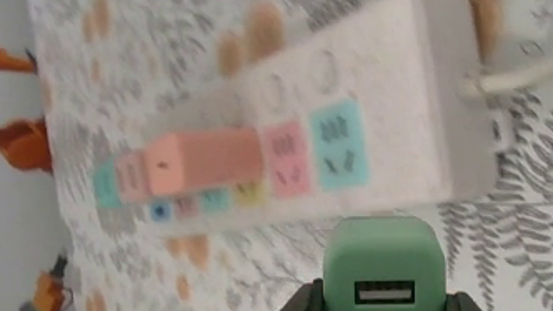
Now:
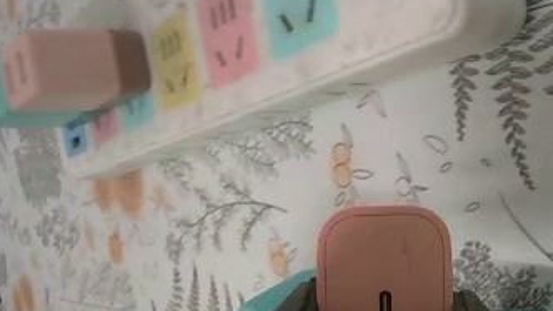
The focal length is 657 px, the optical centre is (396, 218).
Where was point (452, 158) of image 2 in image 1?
hidden
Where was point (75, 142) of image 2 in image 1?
[159, 211]
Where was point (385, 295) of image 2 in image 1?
moved
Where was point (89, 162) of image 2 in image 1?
[171, 228]
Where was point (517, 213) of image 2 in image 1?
out of view
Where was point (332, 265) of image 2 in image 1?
moved
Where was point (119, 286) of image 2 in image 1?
out of view
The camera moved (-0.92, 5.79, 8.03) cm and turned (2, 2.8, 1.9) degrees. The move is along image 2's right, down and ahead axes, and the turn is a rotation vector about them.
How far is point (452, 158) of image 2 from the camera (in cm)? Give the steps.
Match in image 1: hidden, so can't triangulate
Depth by eye ≈ 20.2 cm
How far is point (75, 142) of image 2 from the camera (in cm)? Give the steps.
Match in image 1: (159, 211)
Lens distortion: small
With the camera's turn undone = (159, 211) rotated by (-2, -2.8, -1.9) degrees = (122, 243)
Disparity in y = 243 - 142 = 101 px
Pixels from centre = 243 - 218 = 25 px
Depth = (focal length * move down - pixels from centre * move ahead) / disparity = (657 * 5.79 - 25 * 8.03) / 101 = (3804.03 - 200.75) / 101 = 3603.28 / 101 = 35.7 cm
